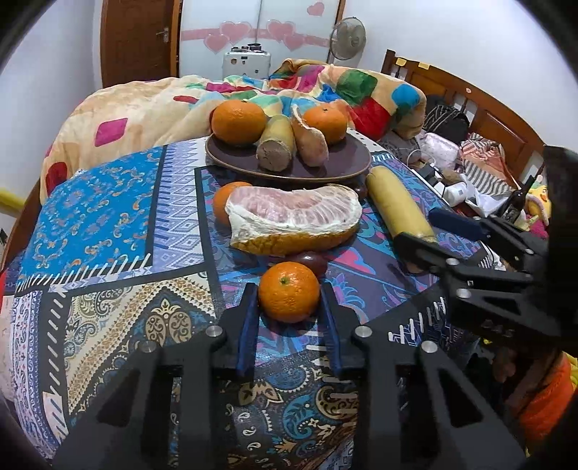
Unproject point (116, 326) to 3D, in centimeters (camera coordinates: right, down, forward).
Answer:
(-10.9, 5.8, 9.8)

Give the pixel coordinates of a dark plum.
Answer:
[313, 261]

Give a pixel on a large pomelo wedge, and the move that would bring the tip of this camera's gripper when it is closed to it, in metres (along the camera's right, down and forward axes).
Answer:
(294, 217), offset (0.003, -0.044, 0.006)

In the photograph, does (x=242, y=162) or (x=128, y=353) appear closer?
(x=128, y=353)

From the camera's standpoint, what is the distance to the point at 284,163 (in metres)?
0.20

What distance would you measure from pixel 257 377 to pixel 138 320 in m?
0.08

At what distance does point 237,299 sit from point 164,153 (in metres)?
0.23

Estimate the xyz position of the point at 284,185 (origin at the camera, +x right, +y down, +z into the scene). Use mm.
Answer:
(-5, -44, 202)

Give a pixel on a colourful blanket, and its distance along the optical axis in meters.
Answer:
[152,109], 0.416 meters

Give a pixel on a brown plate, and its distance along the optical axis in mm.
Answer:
(336, 167), 238 mm

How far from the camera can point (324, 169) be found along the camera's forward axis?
232 mm

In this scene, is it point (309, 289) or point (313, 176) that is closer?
point (309, 289)

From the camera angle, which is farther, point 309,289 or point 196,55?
point 196,55

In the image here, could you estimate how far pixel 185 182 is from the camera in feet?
0.67

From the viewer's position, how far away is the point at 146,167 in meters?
0.22

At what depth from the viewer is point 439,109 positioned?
82.7cm

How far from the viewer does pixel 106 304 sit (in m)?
0.10

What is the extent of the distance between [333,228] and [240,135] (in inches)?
6.33

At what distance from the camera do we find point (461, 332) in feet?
0.39

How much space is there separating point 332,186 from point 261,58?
1.68m

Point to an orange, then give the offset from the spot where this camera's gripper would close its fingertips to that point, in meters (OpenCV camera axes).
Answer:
(289,292), offset (0.000, -0.006, -0.026)

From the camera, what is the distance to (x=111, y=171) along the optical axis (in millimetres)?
210
